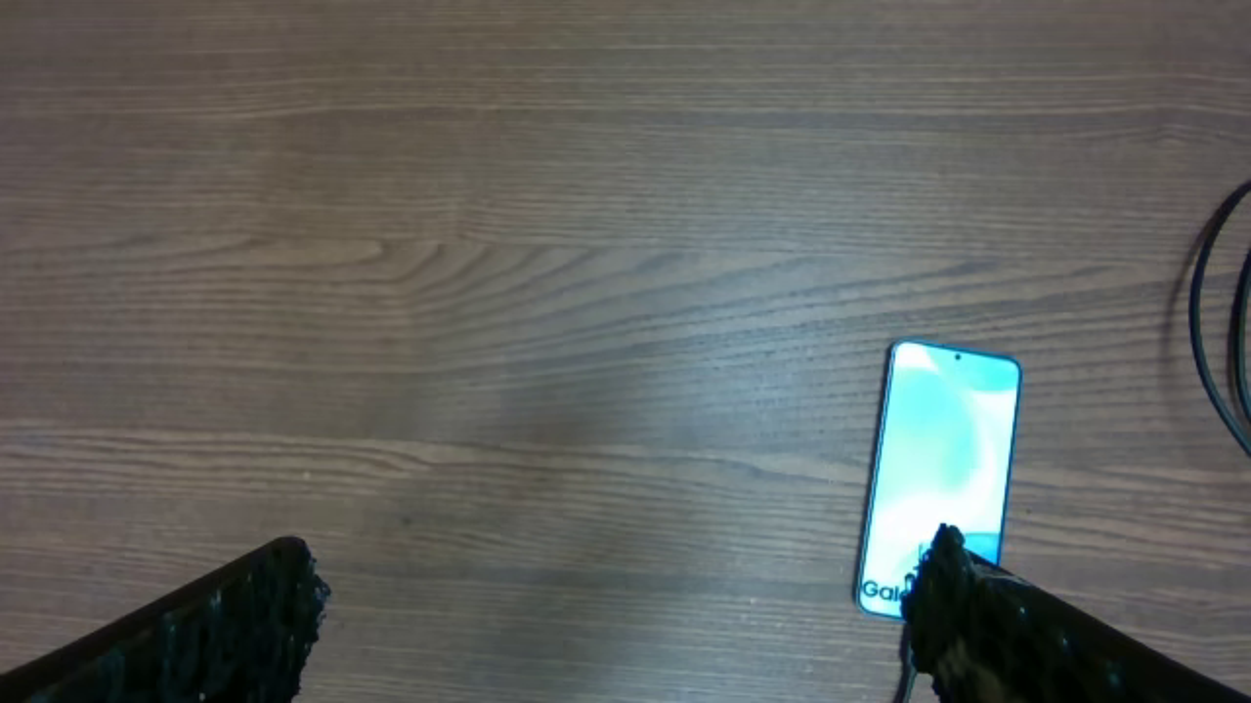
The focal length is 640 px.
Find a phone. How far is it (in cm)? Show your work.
Position in the image: (952, 387)
Opposite edges: (874, 475), (1006, 493)
Apparent size = √((1006 - 874)² + (493 - 475)²) = 133 px
True size ≈ 7.5 cm
Distance = focal length × true size / apparent size = 640 × 7.5 / 133 = 36.1 cm
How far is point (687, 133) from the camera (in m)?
0.396
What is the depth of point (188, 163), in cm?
40.4
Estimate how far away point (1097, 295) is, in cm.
37.8
